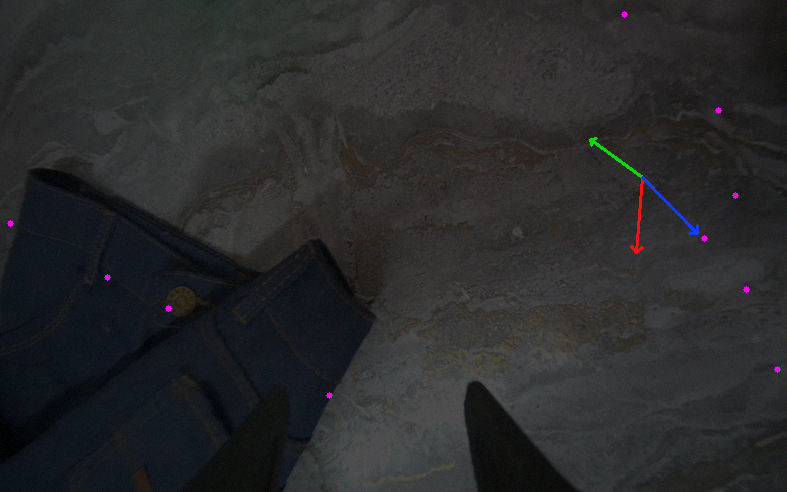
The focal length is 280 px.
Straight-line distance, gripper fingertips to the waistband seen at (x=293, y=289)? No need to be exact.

8 centimetres

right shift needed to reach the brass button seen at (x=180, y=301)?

no

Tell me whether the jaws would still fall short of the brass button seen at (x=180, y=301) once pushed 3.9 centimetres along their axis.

yes

